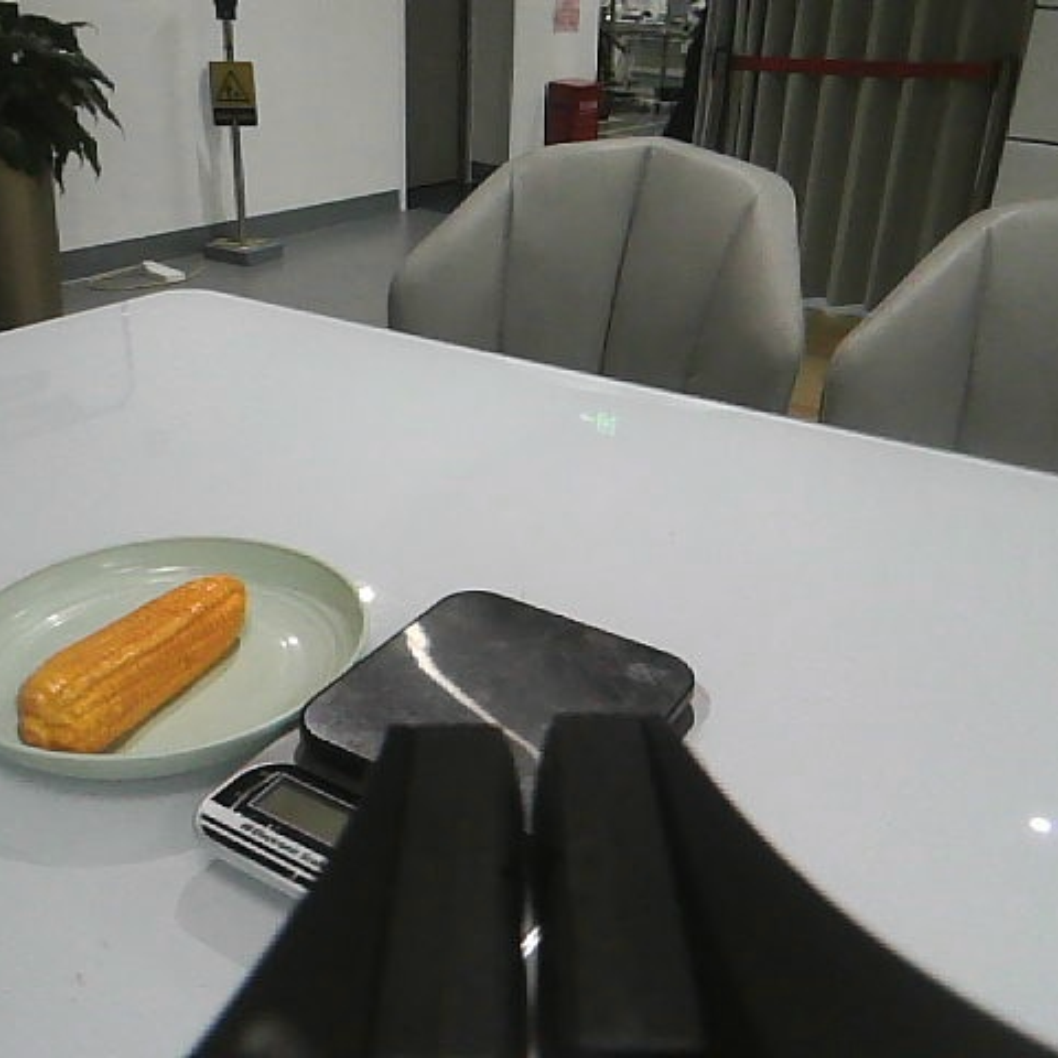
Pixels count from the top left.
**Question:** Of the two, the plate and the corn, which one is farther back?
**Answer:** The plate.

